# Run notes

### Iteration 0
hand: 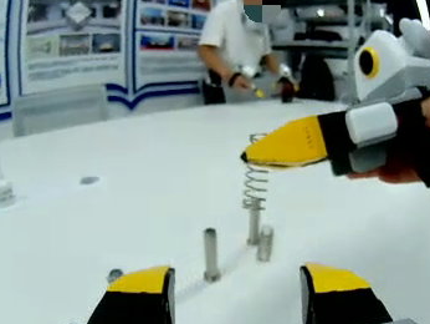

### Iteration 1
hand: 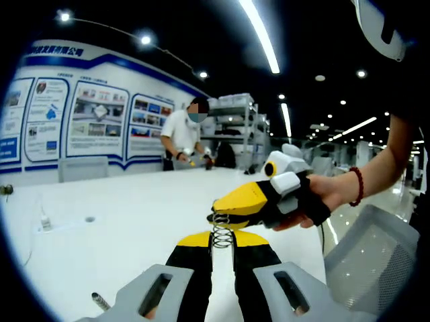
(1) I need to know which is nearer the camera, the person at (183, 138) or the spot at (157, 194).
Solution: the spot at (157, 194)
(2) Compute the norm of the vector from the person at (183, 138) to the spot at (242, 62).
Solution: 234.7 centimeters
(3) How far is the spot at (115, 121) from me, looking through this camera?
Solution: 166.6 centimeters
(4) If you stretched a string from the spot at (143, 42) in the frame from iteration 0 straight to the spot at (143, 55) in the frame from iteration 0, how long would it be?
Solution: 11.7 centimeters
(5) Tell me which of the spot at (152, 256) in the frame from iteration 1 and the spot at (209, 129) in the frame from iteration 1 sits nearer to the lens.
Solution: the spot at (152, 256) in the frame from iteration 1
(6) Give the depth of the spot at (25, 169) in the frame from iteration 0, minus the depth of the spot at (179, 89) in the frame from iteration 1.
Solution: -218.1 centimeters
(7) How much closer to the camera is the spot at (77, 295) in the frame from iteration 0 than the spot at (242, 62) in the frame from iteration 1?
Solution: 226.4 centimeters
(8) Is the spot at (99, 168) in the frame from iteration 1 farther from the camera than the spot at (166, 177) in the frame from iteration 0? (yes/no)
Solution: yes
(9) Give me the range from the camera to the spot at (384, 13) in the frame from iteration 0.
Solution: 261.2 centimeters
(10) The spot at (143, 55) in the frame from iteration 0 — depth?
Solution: 221.5 centimeters
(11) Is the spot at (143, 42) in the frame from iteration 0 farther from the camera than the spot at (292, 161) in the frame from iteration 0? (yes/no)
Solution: yes
